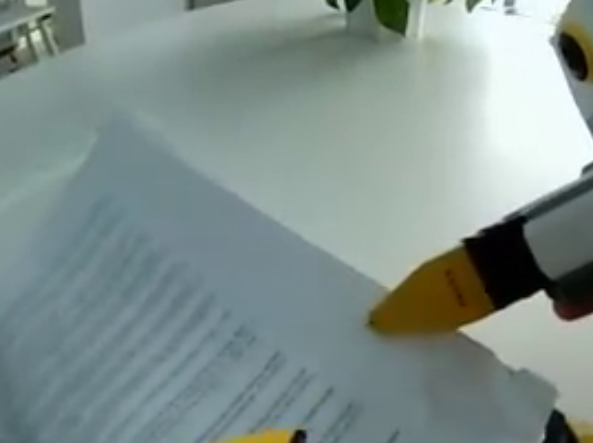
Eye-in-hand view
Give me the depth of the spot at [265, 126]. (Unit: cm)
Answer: 45.6 cm
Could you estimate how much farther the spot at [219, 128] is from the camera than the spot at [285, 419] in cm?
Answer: 28.5 cm
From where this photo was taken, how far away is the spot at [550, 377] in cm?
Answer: 19.6 cm
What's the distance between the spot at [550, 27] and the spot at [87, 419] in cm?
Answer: 104.6 cm
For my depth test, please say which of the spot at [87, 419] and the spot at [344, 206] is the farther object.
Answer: The spot at [344, 206]
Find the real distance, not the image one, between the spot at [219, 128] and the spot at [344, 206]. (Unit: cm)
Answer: 19.2 cm
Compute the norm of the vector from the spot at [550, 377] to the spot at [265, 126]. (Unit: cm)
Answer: 34.8 cm
